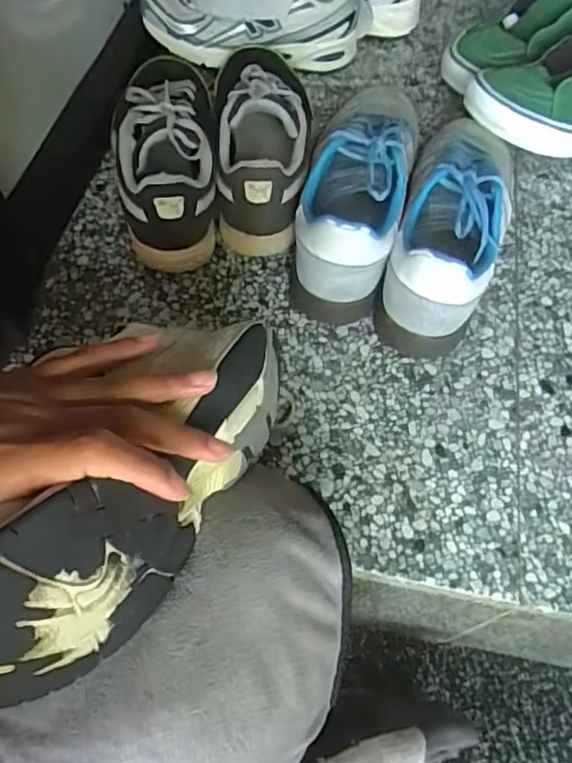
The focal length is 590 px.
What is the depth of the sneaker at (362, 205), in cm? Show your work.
Edges: (388, 85), (317, 319)
Actual span across the line of sight ~ 22.0 cm
Span in pixels = sqrt((388 - 317)**2 + (319 - 85)**2) = 245 px
Distance from the camera = focal length * actual span / span in pixels = 590 * 22.0 / 245 = 53.0 cm
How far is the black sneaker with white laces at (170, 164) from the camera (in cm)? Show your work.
Edges: (160, 56), (167, 272)
Actual span across the line of sight ~ 19.7 cm
Span in pixels = sqrt((167 - 160)**2 + (272 - 56)**2) = 216 px
Distance from the camera = focal length * actual span / span in pixels = 590 * 19.7 / 216 = 53.8 cm
